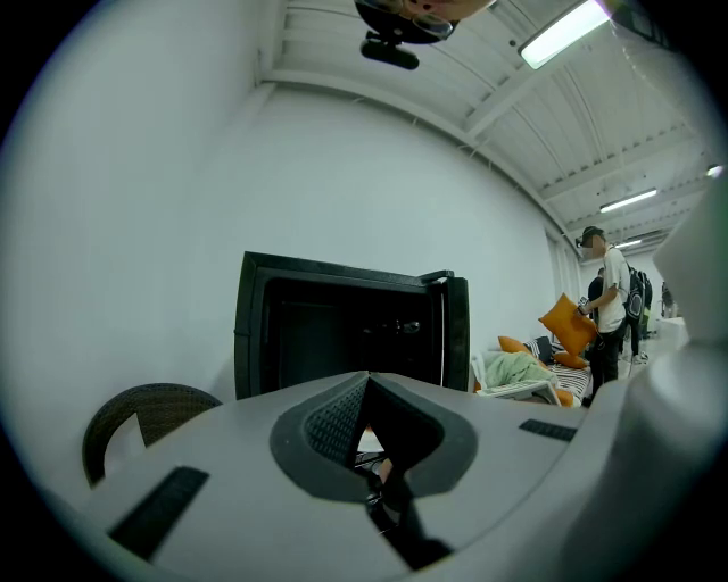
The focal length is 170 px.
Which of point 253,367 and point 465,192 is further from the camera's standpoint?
point 465,192

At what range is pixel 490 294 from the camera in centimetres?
122.6

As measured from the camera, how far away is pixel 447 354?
0.312 metres

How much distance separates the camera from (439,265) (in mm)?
1058

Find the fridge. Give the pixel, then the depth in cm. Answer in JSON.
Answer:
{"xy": [340, 331], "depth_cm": 55.4}

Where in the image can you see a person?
(610, 306)

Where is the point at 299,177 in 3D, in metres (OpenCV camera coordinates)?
(-0.375, -0.612, 0.819)

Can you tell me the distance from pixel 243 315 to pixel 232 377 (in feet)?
2.300

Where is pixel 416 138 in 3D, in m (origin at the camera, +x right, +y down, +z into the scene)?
(0.438, -1.338, 1.207)

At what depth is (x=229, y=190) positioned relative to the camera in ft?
2.233

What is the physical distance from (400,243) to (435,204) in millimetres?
483

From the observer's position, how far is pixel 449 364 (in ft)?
0.999

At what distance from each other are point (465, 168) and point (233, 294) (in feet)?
7.008

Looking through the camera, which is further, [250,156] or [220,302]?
[250,156]

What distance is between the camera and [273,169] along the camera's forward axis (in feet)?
2.536

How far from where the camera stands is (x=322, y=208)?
0.842 meters

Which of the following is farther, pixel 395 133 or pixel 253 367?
pixel 395 133

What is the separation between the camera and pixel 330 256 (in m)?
0.827

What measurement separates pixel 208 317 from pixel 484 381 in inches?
60.86
